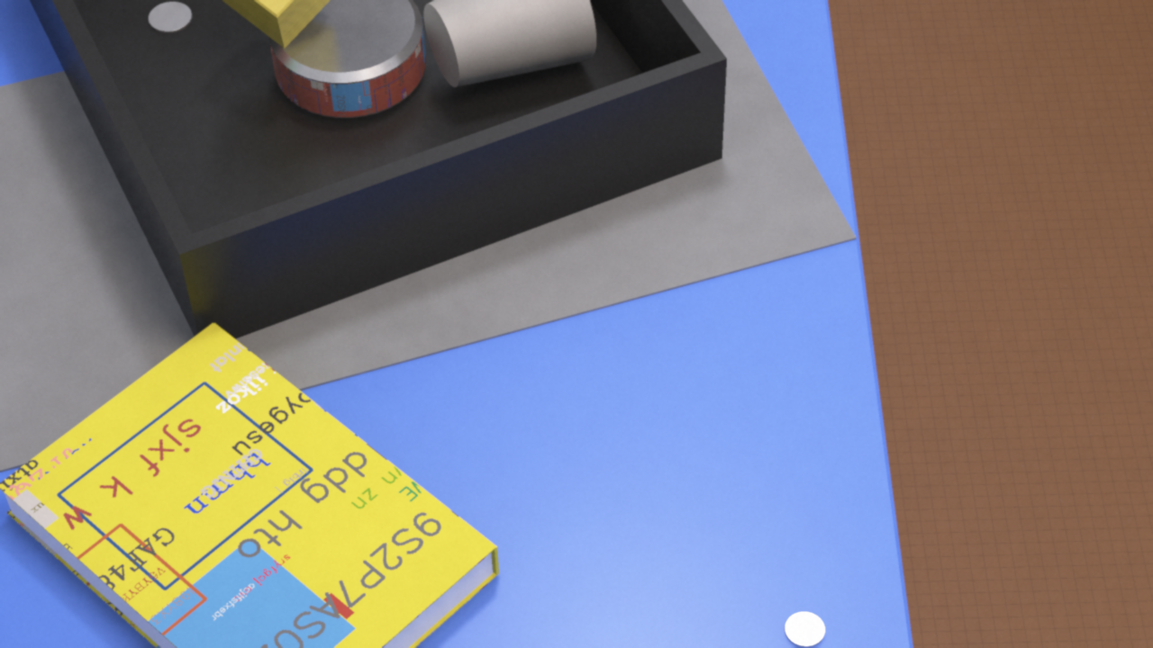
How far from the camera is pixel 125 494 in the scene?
3.469 feet

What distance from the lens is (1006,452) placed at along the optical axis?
1983 millimetres

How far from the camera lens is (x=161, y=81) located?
126.3 centimetres

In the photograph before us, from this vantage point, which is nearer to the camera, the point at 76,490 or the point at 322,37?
the point at 76,490

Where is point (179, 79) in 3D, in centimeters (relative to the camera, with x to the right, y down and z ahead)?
(-22.3, -13.8, 126.3)

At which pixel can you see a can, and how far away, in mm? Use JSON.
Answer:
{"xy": [353, 58], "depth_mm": 1222}

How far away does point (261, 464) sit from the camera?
106.7 cm

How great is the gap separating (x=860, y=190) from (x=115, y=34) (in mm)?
1048

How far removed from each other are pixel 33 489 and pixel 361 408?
0.16m

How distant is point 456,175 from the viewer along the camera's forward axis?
1.13m

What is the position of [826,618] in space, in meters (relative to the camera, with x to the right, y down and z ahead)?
(0.115, 0.136, 1.037)

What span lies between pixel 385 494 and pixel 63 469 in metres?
0.15

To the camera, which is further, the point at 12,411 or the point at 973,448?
the point at 973,448

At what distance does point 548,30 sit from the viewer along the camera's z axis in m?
1.22

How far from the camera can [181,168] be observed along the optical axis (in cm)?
121.9

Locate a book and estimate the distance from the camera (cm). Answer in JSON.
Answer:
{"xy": [245, 515], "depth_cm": 104.9}

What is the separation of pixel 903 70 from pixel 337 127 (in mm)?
1160

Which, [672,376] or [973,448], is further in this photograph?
[973,448]

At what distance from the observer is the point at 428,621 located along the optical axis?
1028 millimetres
